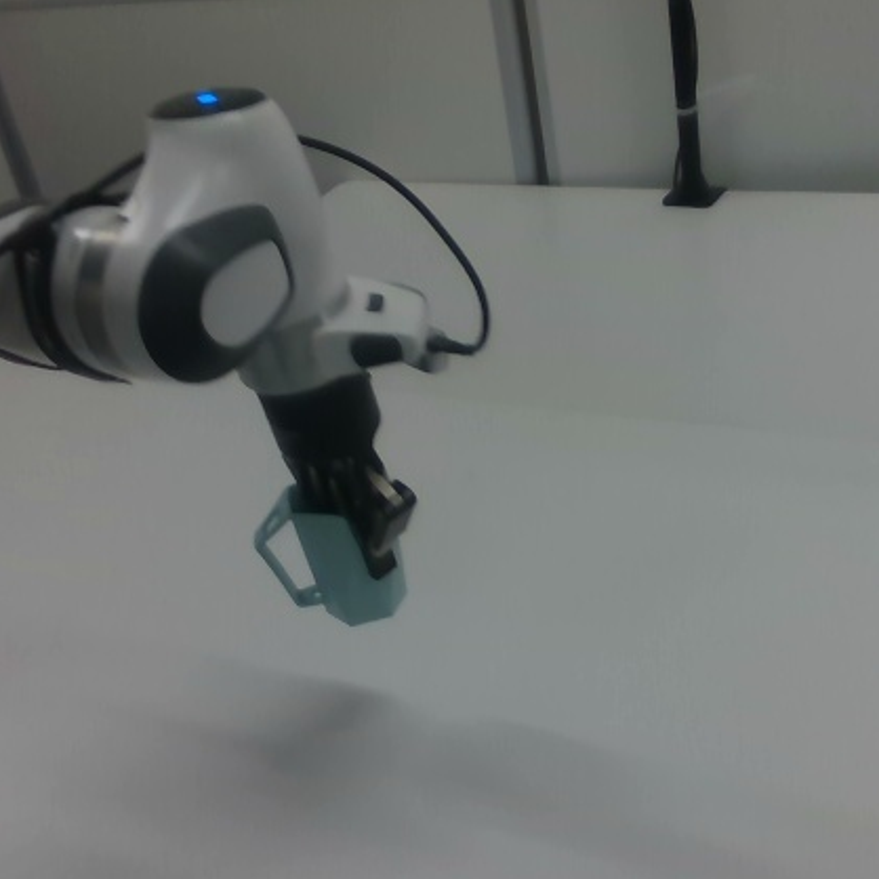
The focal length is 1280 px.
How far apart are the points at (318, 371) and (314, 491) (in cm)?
15.4
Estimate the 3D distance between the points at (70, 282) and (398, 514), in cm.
27.5
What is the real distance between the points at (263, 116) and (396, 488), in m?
0.257
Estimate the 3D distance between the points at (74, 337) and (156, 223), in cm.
8.0
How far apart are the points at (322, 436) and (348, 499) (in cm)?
6.4
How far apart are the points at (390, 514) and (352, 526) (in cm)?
8.1
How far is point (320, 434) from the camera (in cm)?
83.1
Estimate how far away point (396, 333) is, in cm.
78.9
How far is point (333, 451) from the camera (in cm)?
84.0
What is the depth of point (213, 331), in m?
0.691
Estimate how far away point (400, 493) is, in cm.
85.4
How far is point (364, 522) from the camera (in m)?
0.898
